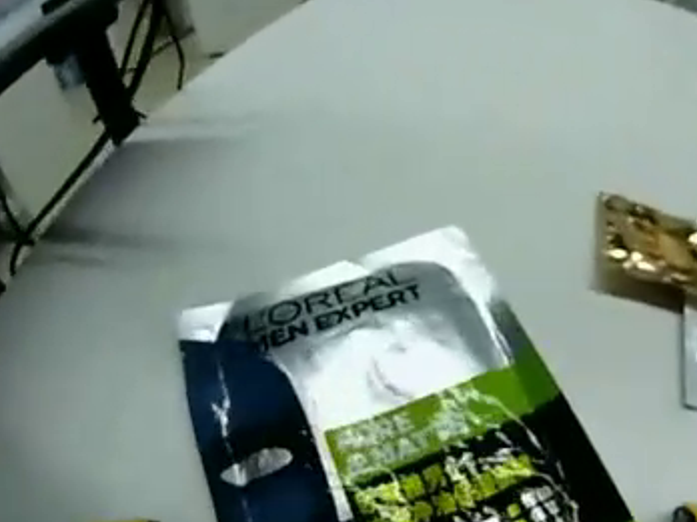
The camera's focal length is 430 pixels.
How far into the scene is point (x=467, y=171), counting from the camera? 8.0 inches
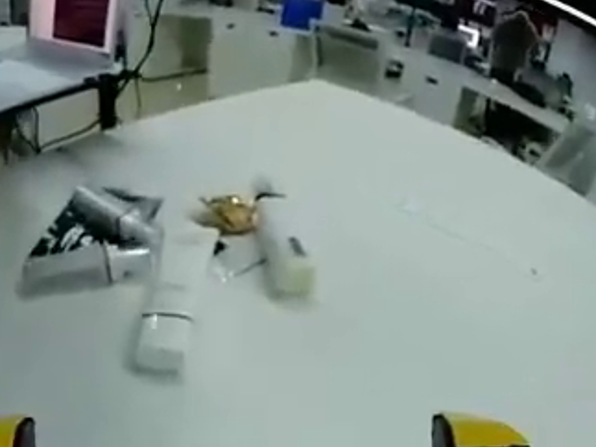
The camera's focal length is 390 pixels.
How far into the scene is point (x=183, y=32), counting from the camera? 136.8 inches
